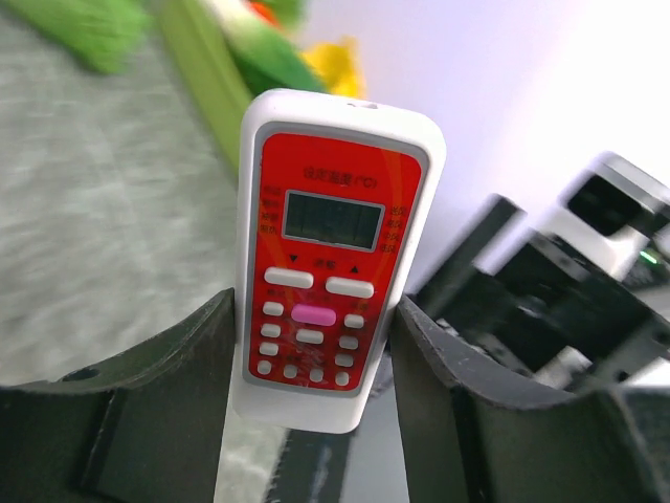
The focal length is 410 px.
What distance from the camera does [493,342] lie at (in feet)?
0.971

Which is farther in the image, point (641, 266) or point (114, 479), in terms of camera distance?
point (641, 266)

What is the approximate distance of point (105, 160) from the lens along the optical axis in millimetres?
367

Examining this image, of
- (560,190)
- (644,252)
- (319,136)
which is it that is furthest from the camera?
(560,190)

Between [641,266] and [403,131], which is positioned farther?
[641,266]

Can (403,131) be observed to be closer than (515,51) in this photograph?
Yes

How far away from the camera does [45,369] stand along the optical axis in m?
0.268

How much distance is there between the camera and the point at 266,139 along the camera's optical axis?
10.4 cm

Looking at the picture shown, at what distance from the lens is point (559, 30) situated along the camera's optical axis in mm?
611

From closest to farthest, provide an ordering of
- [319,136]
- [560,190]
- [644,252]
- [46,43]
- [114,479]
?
[114,479], [319,136], [644,252], [46,43], [560,190]

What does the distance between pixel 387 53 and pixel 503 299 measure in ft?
1.744

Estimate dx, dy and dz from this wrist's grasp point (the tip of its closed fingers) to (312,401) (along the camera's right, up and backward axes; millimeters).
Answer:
(-2, -37, -1)

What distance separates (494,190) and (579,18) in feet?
0.939

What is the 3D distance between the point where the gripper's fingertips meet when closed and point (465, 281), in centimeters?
17.6

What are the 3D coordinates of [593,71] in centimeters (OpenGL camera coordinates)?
(40.3, 28.3, -62.9)

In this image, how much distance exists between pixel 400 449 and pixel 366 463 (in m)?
0.139

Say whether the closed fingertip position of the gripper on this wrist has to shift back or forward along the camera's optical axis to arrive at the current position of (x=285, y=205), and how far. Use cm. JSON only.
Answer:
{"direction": "back", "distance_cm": 3.7}

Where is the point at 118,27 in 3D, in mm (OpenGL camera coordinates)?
(-186, 196, -351)

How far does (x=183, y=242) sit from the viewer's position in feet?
1.371

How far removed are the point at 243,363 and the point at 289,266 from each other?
0.043 meters

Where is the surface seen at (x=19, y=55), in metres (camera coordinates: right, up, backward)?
(-0.255, 0.161, -0.329)

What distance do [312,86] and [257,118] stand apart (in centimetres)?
39.1

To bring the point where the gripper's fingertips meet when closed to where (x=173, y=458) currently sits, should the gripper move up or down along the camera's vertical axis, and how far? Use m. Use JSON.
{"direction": "down", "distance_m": 0.024}

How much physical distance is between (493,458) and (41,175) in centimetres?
36.4

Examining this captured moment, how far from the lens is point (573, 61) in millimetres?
627

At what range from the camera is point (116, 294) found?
0.332 metres

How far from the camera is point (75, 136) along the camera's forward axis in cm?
34.9
